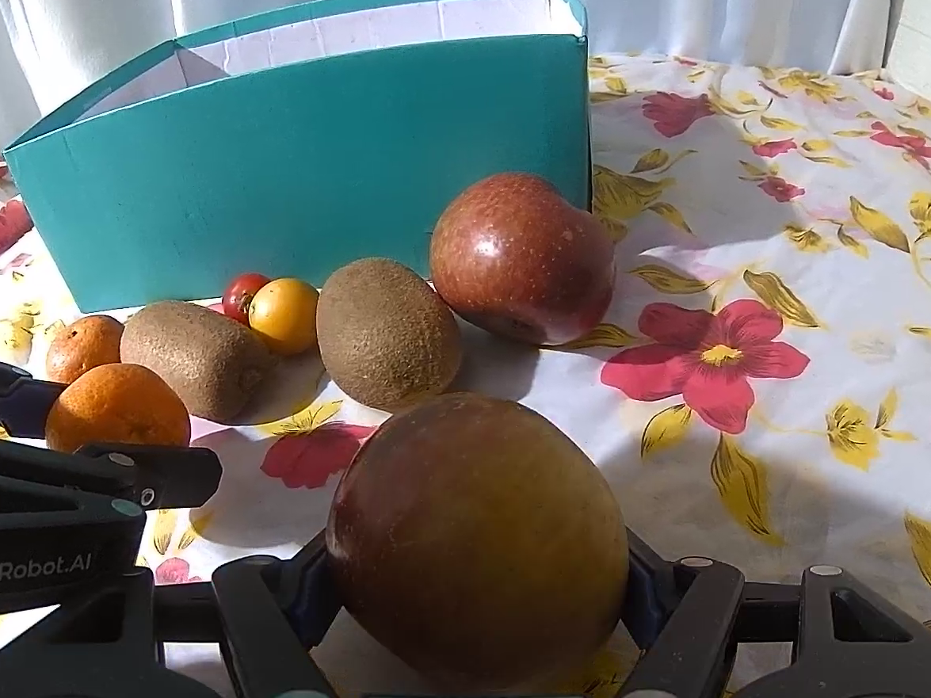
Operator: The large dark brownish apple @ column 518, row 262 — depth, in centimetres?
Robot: The camera is 18.5 cm from the large dark brownish apple @ column 518, row 262.
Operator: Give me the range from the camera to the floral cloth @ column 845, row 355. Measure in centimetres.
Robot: Roughly 21.0 cm.
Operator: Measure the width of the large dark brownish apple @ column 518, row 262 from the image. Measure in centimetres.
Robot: My estimate is 6.6 cm.
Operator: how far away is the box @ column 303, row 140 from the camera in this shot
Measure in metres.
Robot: Around 0.212 m.
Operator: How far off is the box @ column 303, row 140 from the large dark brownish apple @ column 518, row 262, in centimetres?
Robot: I get 10.4 cm.
